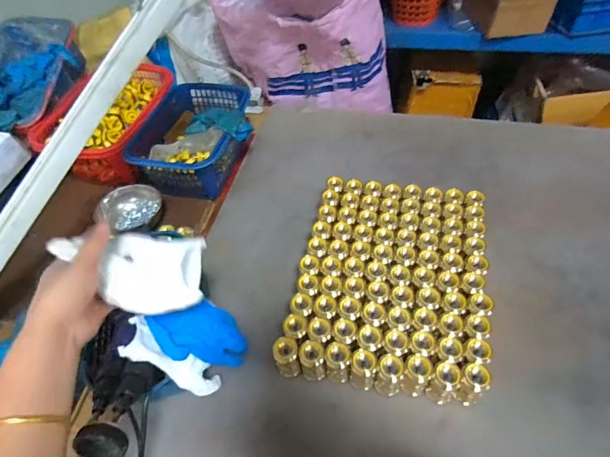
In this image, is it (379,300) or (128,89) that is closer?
(379,300)

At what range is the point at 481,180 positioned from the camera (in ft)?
2.350

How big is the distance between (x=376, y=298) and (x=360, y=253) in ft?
0.237

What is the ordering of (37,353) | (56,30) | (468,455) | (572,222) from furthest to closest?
(56,30), (572,222), (468,455), (37,353)

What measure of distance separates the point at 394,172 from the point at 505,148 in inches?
8.33

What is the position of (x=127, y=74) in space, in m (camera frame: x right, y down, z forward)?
(-0.237, -0.206, 0.495)

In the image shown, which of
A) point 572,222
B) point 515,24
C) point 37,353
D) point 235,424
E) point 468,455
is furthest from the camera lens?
point 515,24

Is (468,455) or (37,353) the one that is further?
(468,455)

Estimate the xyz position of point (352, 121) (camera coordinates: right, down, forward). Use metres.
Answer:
(0.104, -0.237, 0.818)

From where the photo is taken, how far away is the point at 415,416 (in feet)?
1.499

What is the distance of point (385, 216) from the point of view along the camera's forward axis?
1.883 feet

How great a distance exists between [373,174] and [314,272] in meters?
0.348

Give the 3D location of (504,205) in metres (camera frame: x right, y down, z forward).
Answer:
(0.375, -0.043, 0.698)

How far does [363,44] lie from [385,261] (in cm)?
48.1

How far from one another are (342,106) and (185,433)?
2.290 feet

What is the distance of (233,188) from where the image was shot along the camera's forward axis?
0.783m

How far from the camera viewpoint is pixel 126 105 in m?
0.758

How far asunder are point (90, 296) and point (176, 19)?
924 millimetres

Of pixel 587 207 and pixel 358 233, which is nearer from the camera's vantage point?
pixel 358 233

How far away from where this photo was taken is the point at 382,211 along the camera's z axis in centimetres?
59.3

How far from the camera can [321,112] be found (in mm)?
840

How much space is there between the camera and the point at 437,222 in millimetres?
562

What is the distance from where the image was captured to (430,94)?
1.321m
